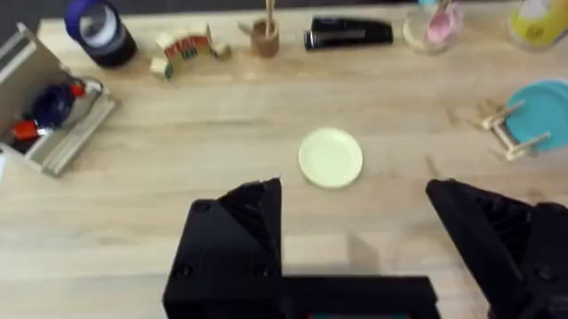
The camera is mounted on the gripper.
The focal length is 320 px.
depth to the cream plate: 0.59 m.
estimated width of the cream plate: 0.12 m.
